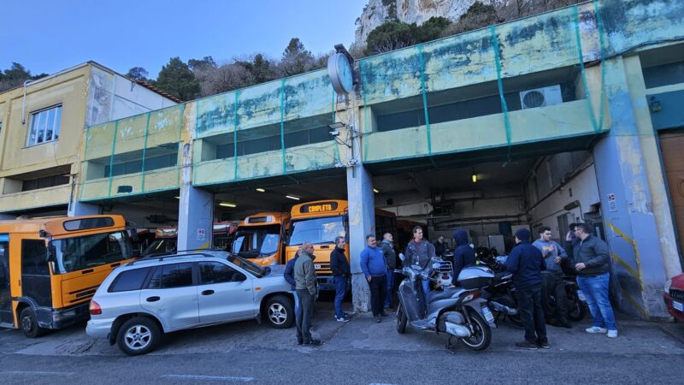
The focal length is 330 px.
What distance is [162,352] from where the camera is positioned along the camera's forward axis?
6.27m

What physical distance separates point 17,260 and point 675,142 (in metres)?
15.5

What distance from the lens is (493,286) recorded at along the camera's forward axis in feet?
19.8

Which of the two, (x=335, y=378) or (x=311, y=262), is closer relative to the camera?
(x=335, y=378)

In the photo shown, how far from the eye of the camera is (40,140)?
16.0 m

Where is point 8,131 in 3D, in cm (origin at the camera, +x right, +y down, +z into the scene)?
(-1732, -318, 1702)

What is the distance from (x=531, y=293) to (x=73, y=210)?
16.5 metres

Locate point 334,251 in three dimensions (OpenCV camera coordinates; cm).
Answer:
(-16, 134, 739)

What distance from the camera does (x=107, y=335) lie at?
6.18m

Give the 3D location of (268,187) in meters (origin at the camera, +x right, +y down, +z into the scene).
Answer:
(-2.76, -0.18, 12.23)

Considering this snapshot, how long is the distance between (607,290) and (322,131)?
8.44 meters

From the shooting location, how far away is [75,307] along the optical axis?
7.86 meters

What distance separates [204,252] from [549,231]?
23.8 ft

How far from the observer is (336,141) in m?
9.51

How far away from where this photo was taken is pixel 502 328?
20.0 feet

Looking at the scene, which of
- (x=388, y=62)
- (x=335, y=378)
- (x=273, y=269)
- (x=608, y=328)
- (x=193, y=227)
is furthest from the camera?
(x=193, y=227)

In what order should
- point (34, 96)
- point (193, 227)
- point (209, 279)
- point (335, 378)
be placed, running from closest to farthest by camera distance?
point (335, 378) → point (209, 279) → point (193, 227) → point (34, 96)

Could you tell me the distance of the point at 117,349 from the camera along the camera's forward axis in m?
6.82

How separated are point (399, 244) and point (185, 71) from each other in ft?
116

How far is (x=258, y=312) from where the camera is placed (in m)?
6.81

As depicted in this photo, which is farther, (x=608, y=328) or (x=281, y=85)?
(x=281, y=85)

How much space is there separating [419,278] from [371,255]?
159 centimetres

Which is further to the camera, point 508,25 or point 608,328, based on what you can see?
point 508,25
